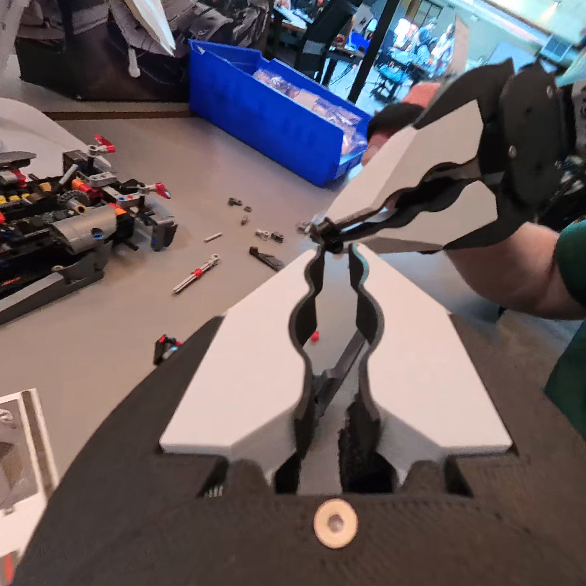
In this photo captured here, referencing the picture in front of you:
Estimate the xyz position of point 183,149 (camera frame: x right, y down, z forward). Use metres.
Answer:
(-0.147, -0.203, 0.505)

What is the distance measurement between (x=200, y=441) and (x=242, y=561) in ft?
0.08

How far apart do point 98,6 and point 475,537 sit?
0.61 m

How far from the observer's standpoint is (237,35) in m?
0.63

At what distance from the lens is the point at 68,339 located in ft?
0.84

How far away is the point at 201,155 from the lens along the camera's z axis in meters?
0.51

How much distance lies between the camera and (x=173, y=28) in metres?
0.53

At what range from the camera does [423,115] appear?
0.15 m

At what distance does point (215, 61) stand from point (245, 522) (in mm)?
628

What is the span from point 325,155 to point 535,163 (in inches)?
15.55

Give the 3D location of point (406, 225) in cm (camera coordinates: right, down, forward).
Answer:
(5.5, -3.2, 15.7)

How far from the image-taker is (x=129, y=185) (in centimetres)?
34.8

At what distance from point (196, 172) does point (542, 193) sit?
0.41 metres

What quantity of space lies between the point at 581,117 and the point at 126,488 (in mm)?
245

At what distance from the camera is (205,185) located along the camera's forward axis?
17.97 inches

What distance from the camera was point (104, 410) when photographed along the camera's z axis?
0.23 metres

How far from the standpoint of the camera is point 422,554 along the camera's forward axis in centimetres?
4.5

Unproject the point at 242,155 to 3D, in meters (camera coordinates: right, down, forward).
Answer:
(-0.074, -0.218, 0.556)
